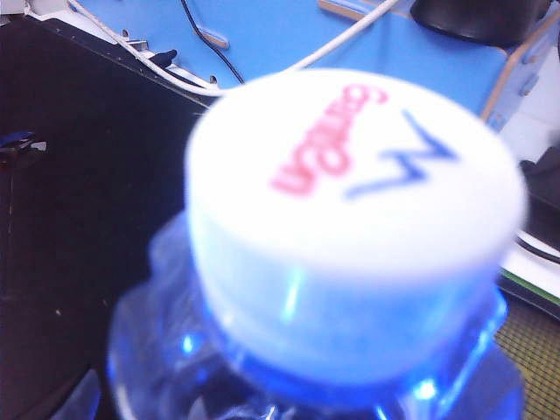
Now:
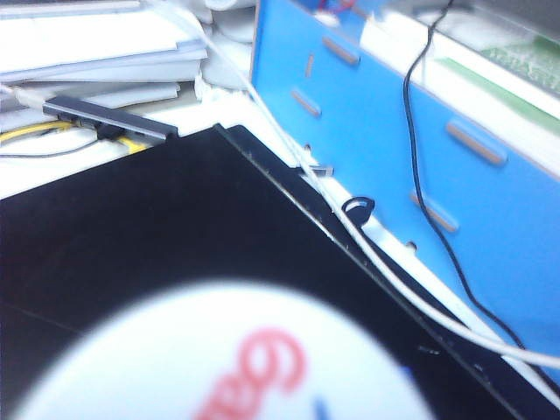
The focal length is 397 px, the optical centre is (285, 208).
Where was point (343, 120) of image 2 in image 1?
out of view
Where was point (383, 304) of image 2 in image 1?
[170, 98]
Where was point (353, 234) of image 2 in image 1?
[151, 68]
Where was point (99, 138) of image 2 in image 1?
out of view
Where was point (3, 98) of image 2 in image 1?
out of view
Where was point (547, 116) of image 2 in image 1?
out of view
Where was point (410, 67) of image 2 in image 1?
out of view
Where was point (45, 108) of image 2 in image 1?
out of view
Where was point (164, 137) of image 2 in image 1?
out of view
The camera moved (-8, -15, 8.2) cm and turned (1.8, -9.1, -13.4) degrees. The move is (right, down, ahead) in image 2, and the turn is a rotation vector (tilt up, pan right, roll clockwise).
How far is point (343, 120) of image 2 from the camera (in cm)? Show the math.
Same point in image 1: out of view, so can't triangulate
Estimated depth ~ 33.1 cm
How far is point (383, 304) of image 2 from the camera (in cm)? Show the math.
Same point in image 1: (170, 98)
Lens distortion: small
With the camera's turn undone = (170, 98) rotated by (-1.8, 9.1, 13.4) degrees = (262, 98)
Disparity in y = 98 - 304 = -206 px
Pixels from centre = 98 - 208 = -110 px
Depth = (focal length * move down - pixels from centre * move ahead) / disparity = (397 * (-15) - (-110) * 8.2) / (-206) = (-5955 - (-902)) / (-206) = -5053 / (-206) = 24.5 cm
